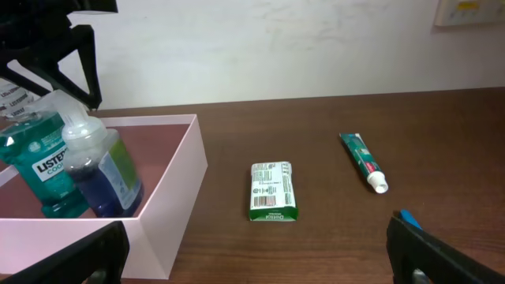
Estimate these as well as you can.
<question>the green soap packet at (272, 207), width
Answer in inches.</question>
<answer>2.0 in or so.</answer>
